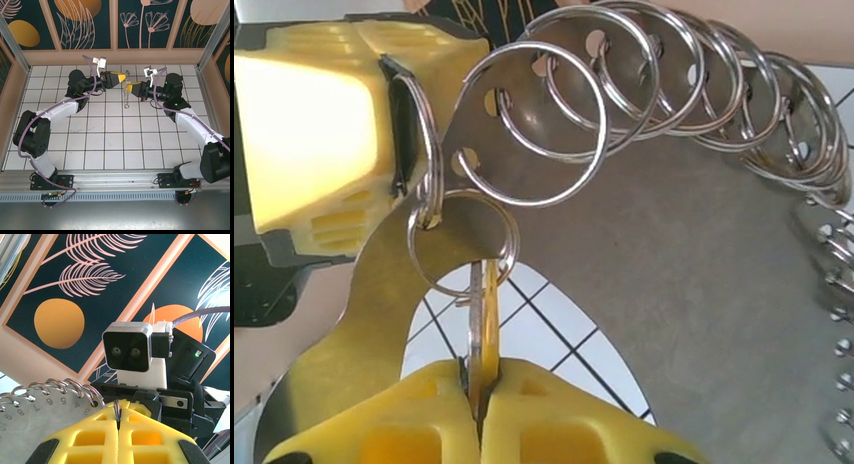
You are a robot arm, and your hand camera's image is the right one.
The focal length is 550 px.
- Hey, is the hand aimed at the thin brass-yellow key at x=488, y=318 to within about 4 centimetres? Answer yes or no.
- yes
